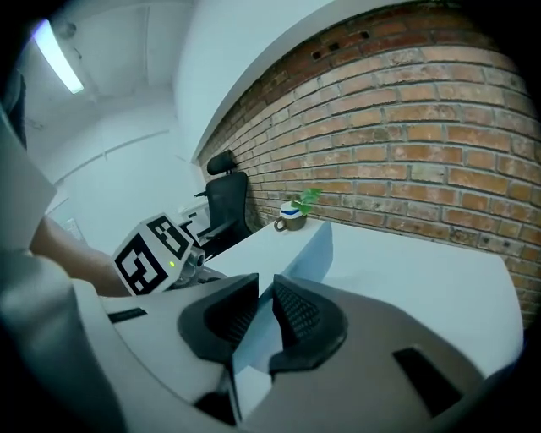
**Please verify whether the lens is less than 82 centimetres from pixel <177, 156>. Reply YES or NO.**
NO

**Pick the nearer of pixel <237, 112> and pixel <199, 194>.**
Pixel <237, 112>

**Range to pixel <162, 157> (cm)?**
About 175 centimetres

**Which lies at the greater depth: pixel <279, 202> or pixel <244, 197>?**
Pixel <244, 197>

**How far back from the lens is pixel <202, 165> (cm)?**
About 197 centimetres

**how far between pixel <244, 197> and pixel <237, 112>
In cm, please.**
About 63 centimetres

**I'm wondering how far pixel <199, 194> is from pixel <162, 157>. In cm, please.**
About 98 centimetres

